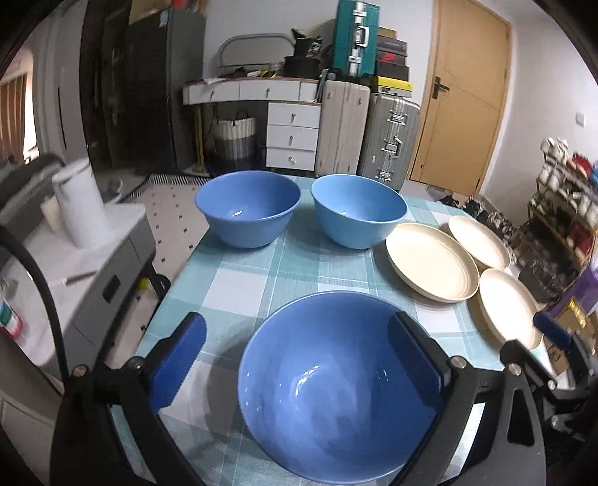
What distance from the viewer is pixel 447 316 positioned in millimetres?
267

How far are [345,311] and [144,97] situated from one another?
1887 millimetres

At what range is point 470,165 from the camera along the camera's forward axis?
5.474 ft

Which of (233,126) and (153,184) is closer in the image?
(233,126)

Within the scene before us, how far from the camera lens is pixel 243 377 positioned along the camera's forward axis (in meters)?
0.142

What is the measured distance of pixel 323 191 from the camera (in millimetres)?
410

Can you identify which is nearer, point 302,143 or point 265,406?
point 265,406

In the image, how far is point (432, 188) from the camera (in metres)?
1.839

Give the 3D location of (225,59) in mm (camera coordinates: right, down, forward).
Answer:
(-569, -1499, 1307)

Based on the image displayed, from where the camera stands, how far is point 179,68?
1132mm

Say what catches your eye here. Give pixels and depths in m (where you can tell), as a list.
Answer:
- grey side cabinet [86,254]
- checked table [262,284]: 0.319 m
- door [464,94]: 1.253 m
- plates [430,262]: 0.355 m
- white kettle [80,204]

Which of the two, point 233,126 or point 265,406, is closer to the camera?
point 265,406

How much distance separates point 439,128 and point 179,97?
2152 mm

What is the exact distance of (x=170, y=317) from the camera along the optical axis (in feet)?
0.853

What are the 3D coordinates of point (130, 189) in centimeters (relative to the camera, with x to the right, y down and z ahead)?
(-128.4, -45.3, 139.9)

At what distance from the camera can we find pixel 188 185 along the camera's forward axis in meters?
1.447

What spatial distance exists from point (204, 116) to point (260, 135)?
488mm

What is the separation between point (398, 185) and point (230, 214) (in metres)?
1.413
